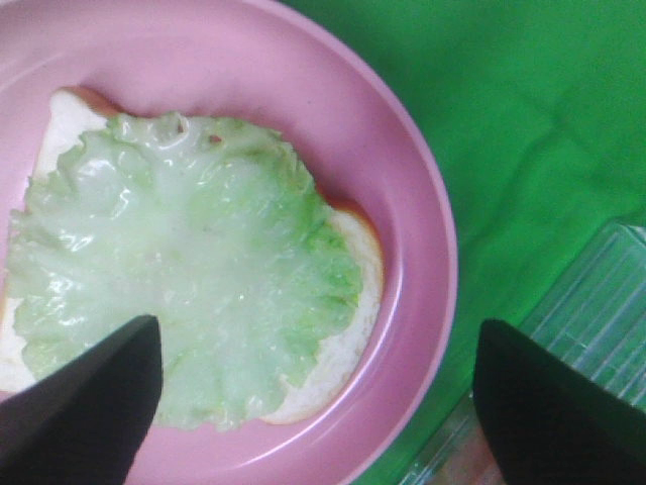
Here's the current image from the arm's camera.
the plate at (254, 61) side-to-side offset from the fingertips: left by 2.1cm
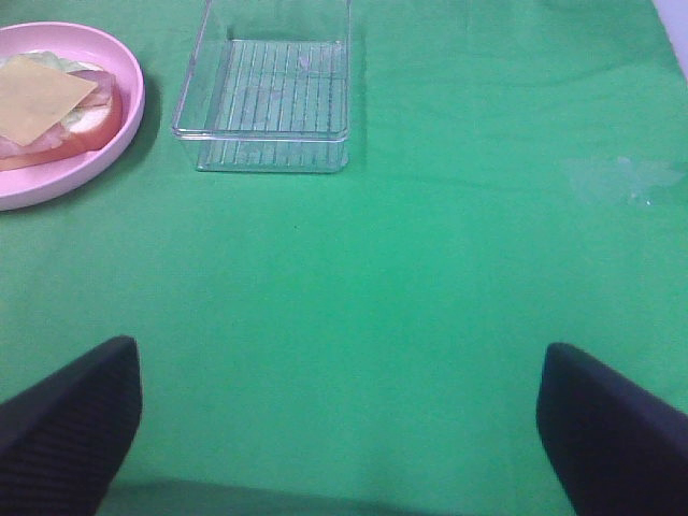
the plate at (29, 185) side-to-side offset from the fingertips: left by 23.4cm
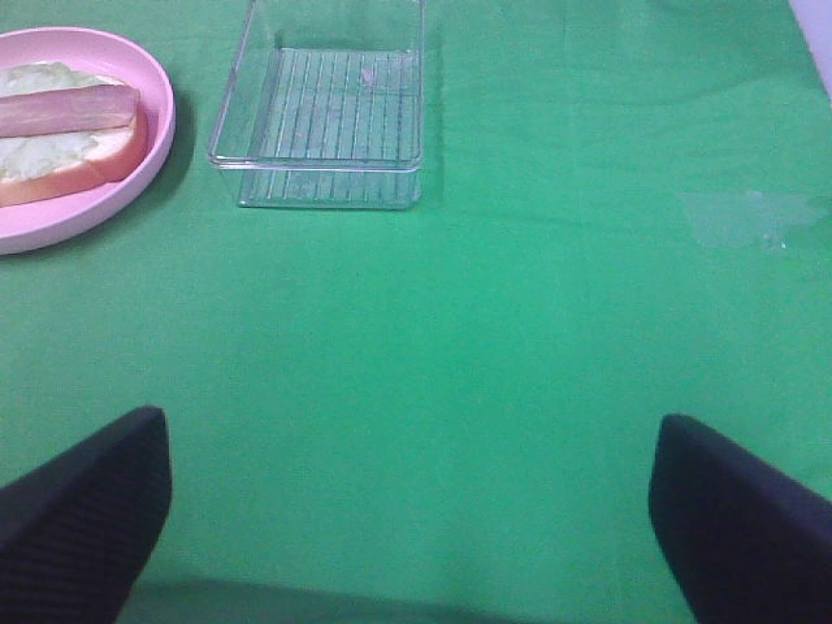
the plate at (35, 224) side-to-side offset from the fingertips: left by 23.5cm
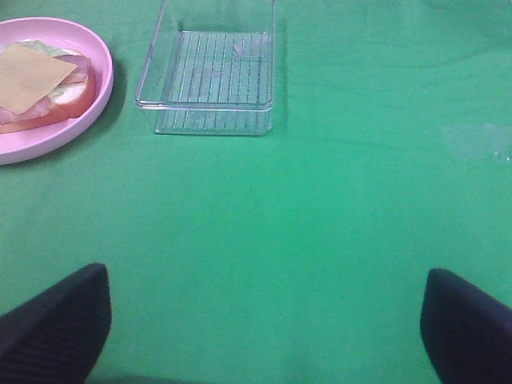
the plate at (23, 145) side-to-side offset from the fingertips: left by 23.4cm
